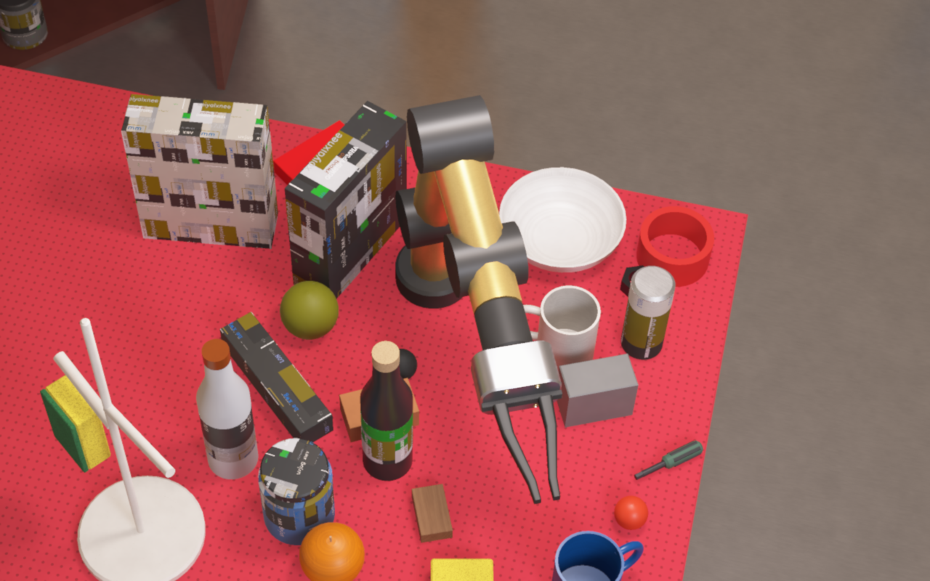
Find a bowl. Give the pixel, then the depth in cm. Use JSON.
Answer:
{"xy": [564, 218], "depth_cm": 226.8}

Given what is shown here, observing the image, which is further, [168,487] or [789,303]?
[789,303]

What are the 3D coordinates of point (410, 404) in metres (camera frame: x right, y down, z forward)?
(-0.061, 0.128, 1.935)

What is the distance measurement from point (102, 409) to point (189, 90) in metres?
1.514

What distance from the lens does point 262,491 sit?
1916 millimetres

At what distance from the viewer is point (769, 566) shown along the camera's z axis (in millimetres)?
2666

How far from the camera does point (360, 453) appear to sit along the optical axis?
2057 mm

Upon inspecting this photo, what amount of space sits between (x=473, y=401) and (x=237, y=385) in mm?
327

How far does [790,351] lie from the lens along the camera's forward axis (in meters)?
2.902

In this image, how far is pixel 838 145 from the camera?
10.405 feet

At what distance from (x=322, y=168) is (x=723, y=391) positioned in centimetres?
104.3

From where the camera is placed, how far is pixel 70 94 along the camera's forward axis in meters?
2.377

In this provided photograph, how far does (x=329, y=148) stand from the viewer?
2076mm

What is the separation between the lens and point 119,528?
197.5 centimetres

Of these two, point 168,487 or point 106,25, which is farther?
point 106,25

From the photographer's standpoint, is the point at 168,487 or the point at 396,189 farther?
the point at 396,189

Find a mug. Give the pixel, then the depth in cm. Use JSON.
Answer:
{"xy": [568, 318], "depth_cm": 214.6}

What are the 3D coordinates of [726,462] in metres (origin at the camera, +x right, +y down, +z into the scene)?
(0.422, 0.278, 2.772)

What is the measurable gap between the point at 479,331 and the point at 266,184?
40.2 centimetres
